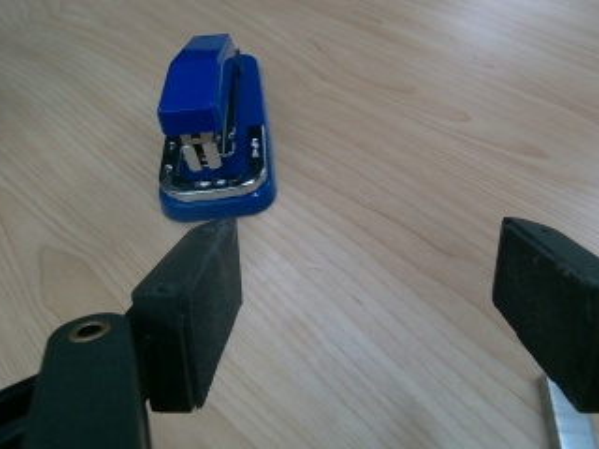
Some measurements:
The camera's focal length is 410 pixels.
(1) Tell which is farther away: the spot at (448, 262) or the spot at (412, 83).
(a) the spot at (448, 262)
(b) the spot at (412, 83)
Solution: b
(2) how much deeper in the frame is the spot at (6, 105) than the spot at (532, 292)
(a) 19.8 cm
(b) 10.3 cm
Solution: a
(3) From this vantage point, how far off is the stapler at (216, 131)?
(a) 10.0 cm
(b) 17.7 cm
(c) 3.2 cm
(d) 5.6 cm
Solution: b
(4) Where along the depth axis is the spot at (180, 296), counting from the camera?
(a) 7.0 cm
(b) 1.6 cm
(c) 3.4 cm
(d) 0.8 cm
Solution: a
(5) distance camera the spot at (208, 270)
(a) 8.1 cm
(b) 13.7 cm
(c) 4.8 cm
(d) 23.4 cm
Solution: a
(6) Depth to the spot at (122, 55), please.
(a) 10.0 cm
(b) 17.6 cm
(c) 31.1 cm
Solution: c
